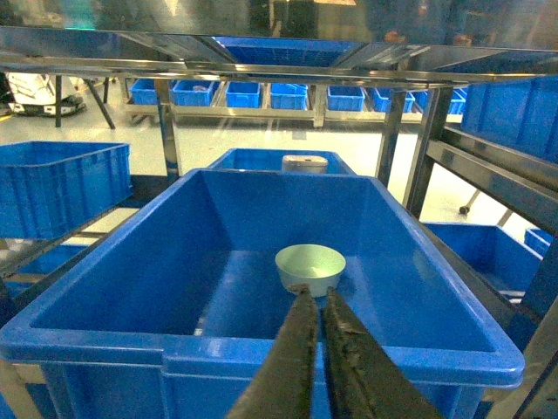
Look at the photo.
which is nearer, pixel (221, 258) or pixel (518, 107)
pixel (221, 258)

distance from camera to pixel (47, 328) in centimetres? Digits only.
25.7

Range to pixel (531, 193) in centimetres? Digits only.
56.9

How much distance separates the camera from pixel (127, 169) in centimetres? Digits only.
108.0

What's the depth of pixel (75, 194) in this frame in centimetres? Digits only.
82.1

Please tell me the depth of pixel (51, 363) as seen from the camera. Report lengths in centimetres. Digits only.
22.8

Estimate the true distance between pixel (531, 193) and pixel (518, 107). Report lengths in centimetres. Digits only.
35.4

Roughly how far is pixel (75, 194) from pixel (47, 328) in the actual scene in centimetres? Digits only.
66.3

